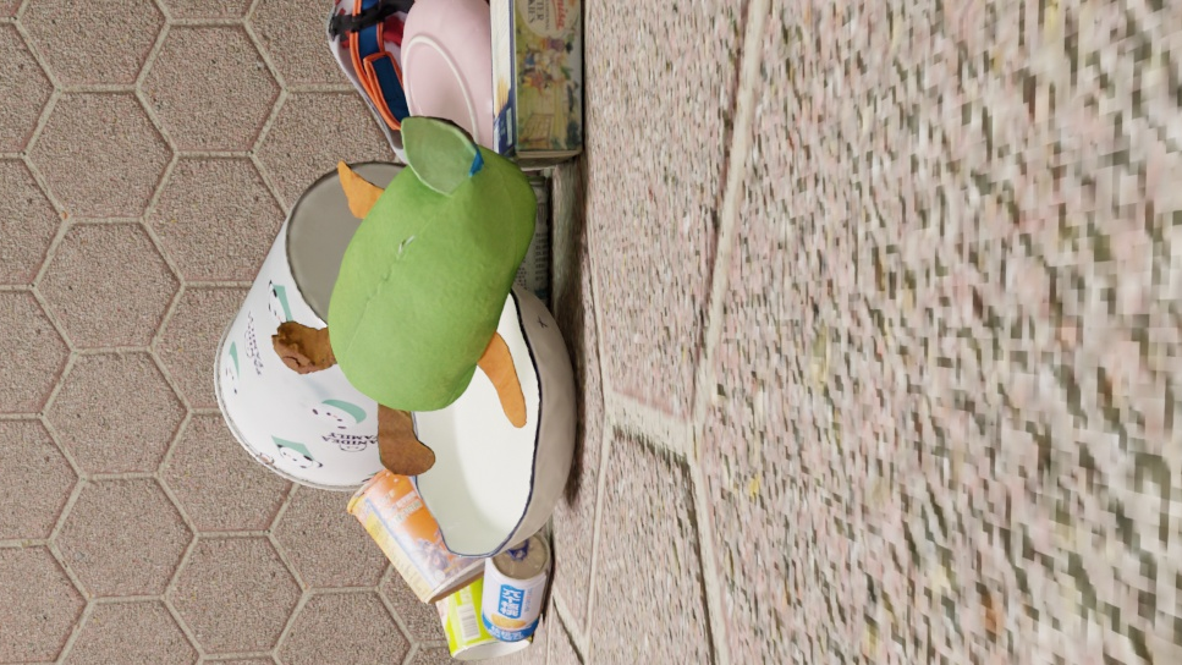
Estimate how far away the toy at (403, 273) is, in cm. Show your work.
Edges: (408, 116), (408, 475)
Physical size ≈ 23.3 cm
Apparent size = 475 - 116 = 359 px
Focal length ≈ 1120 px
Depth = focal length · physical size / apparent size = 1120 · 23.3 / 359 = 72.7 cm
